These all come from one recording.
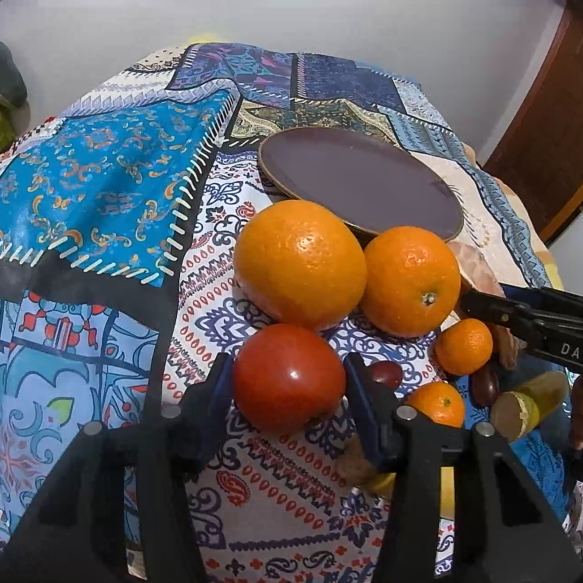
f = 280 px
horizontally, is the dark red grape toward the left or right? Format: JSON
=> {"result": "right"}
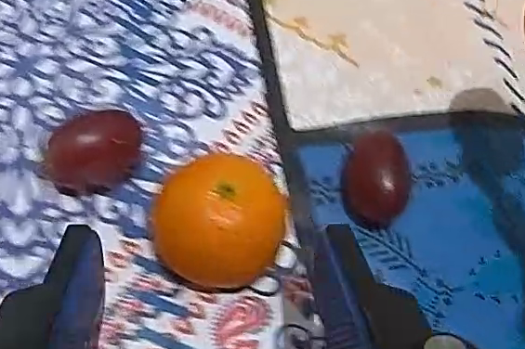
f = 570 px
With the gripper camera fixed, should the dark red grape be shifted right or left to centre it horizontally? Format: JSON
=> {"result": "right"}
